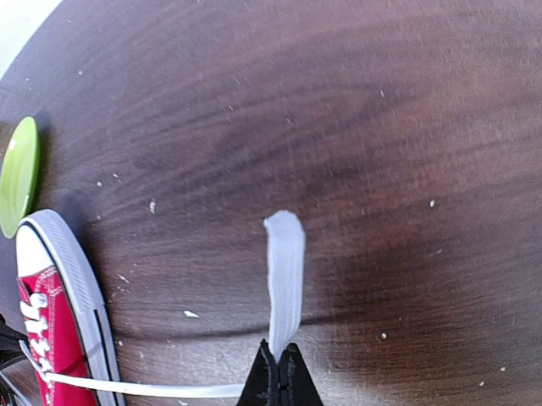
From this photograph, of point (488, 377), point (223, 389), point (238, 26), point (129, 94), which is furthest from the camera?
point (129, 94)

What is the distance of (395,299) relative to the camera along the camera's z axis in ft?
0.360

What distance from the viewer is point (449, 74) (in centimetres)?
11.0

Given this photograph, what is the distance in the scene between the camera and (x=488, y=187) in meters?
0.100

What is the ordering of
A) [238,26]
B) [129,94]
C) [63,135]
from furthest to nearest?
[63,135]
[129,94]
[238,26]

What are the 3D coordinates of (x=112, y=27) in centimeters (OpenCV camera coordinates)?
(-16.9, -18.1, 22.7)

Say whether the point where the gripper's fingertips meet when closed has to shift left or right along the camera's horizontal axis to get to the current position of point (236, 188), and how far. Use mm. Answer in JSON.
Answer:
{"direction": "left", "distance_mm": 21}

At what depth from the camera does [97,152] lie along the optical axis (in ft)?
0.647

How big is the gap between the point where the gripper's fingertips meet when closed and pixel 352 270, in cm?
4.8

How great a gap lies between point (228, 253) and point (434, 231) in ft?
0.321

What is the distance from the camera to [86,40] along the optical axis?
248mm

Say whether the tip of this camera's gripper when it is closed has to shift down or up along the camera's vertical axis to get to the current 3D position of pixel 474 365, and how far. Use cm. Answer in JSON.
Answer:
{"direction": "down", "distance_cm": 1.8}

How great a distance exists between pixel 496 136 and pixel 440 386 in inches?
4.53

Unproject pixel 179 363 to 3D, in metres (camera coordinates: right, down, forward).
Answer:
(-0.057, 0.097, 0.146)

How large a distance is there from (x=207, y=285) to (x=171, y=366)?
0.064 m

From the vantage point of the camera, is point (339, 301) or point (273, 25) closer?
point (339, 301)

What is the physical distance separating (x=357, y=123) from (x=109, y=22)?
0.288 metres

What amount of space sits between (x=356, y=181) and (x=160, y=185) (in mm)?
113

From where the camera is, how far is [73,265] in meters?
0.161

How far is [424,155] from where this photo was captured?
0.112 m

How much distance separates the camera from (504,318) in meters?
0.089

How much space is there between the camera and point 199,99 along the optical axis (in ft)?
0.531

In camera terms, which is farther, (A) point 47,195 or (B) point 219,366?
(A) point 47,195

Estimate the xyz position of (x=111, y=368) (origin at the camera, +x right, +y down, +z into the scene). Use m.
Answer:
(-0.118, 0.120, 0.159)

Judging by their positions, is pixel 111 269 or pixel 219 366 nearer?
pixel 219 366

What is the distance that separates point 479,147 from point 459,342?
8.6cm

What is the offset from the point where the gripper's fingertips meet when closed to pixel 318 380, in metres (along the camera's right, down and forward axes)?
(0.019, 0.030, 0.025)
